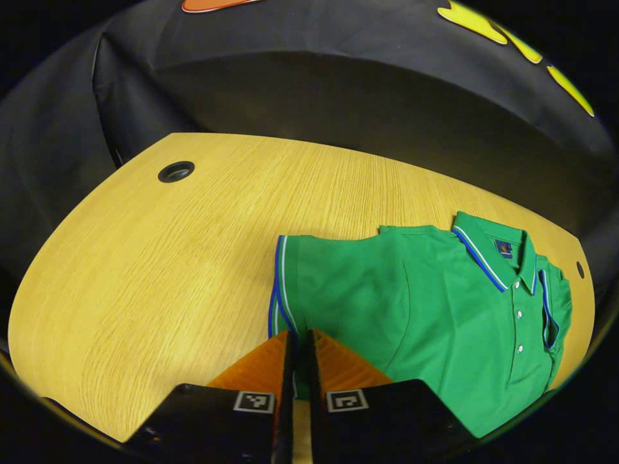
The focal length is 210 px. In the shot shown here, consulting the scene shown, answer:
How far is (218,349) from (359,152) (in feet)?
1.095

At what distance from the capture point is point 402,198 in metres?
0.242

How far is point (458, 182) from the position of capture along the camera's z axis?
0.286 metres

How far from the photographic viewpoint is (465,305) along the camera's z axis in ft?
0.481

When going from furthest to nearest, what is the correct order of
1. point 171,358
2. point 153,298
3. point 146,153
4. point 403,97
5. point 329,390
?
point 146,153
point 403,97
point 153,298
point 171,358
point 329,390

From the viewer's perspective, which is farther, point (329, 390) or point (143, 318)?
point (143, 318)

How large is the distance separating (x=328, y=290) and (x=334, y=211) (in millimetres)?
102

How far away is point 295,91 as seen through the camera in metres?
0.221

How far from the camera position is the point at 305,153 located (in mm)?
282

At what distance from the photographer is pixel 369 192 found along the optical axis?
0.797ft

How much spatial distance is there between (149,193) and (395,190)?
33.1 centimetres

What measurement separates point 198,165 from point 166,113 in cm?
19.1

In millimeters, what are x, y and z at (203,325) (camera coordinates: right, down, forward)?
(-84, 84, 133)

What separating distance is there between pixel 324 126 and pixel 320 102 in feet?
0.149

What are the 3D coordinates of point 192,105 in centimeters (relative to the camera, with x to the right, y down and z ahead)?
(-20.2, -25.2, 25.2)

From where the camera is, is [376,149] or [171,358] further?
[376,149]

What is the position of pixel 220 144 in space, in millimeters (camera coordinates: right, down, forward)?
(-145, -164, 287)

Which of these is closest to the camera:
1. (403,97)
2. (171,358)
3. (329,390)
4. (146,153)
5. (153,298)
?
(329,390)

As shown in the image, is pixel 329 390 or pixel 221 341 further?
pixel 221 341

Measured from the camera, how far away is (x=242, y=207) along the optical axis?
0.211m

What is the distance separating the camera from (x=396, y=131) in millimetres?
250

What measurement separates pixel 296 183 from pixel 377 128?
0.155m

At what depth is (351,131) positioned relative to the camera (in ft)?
0.878
